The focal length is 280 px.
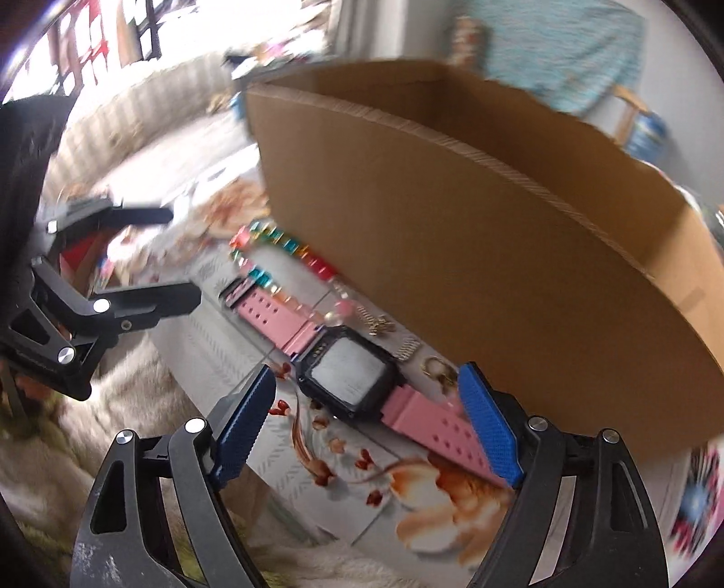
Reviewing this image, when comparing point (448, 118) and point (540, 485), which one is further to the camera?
point (448, 118)

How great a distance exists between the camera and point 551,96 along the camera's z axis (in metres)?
1.188

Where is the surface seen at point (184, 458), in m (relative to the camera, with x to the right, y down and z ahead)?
(-0.045, 0.039, 0.048)

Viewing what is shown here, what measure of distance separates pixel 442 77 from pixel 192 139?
1932mm

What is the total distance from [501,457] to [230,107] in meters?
2.637

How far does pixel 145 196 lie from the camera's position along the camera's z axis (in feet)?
3.400

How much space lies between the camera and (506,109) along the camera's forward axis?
236 mm

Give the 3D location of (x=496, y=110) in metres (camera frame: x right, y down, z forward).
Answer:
(0.147, -0.217, 0.244)

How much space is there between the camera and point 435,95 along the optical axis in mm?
267

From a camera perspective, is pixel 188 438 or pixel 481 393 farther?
pixel 481 393

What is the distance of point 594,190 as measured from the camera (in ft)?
0.726

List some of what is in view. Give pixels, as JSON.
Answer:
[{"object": "open cardboard box", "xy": [453, 248]}]

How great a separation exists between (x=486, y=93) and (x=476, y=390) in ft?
1.049

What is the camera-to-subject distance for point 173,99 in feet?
4.594

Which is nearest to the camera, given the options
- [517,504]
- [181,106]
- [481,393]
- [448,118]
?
[517,504]

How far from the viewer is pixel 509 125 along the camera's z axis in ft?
0.811

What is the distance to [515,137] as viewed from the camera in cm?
25.2

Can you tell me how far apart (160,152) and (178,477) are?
223.5 centimetres
